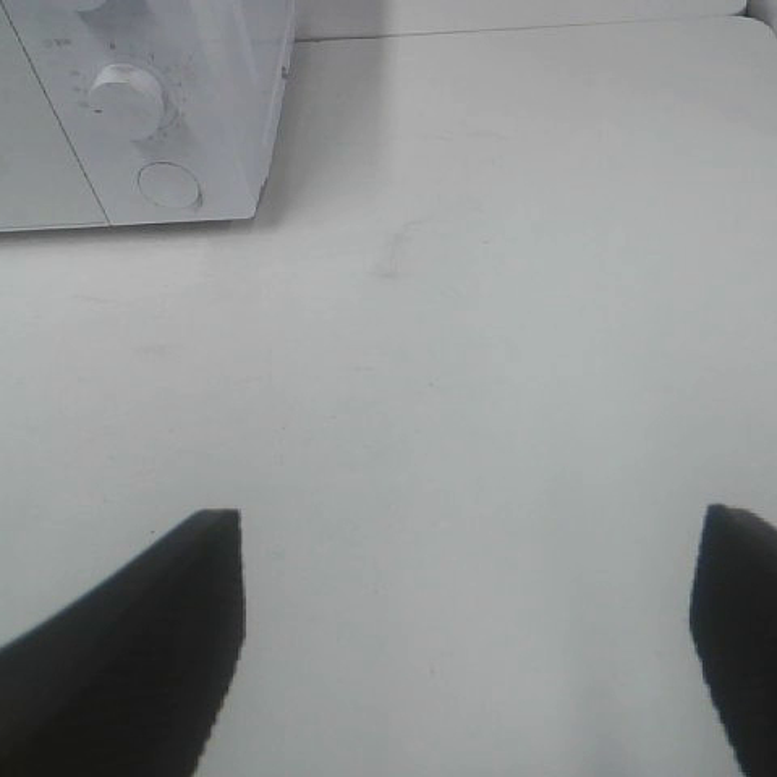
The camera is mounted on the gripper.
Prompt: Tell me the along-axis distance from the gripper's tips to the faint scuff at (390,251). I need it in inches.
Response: 16.3 inches

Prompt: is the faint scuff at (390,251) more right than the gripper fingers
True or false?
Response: false

